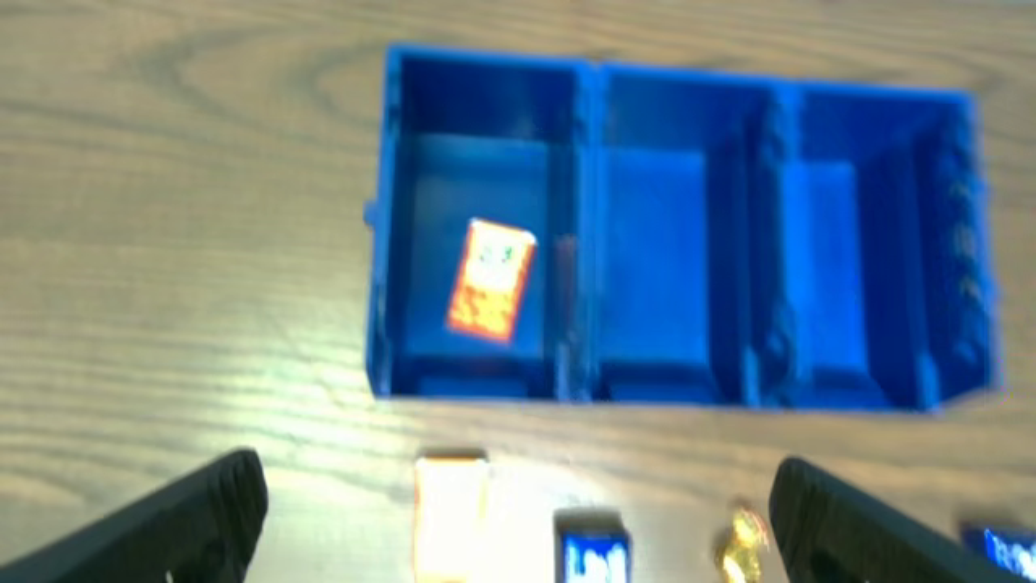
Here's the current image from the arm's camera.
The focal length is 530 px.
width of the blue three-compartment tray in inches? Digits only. 6.7
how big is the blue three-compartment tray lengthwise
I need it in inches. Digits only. 11.8
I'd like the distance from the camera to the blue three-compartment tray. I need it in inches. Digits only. 10.1
